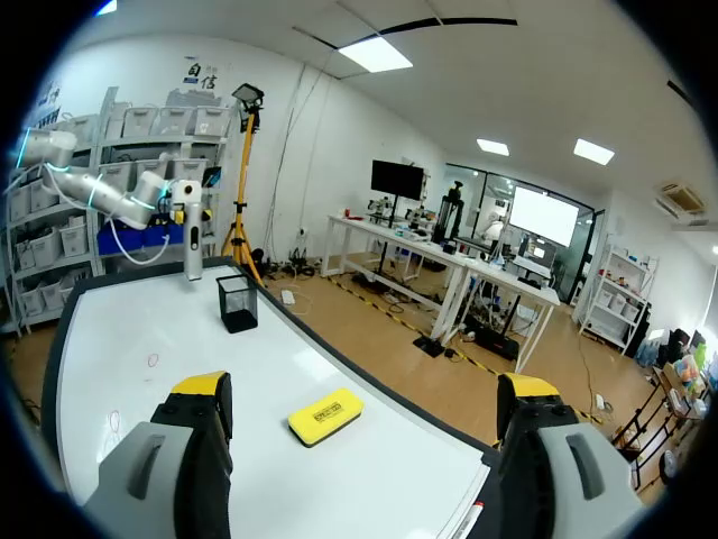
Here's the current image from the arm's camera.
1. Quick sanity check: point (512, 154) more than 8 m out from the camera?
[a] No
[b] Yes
[a] No
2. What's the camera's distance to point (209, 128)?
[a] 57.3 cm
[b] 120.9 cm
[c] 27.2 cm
[b] 120.9 cm
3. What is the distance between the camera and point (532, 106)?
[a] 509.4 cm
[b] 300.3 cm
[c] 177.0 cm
[c] 177.0 cm
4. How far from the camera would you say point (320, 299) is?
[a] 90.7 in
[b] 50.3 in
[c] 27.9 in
[a] 90.7 in
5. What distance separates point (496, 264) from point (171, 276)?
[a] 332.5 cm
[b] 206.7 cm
[b] 206.7 cm
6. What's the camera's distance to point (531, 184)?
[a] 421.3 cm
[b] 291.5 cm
[a] 421.3 cm
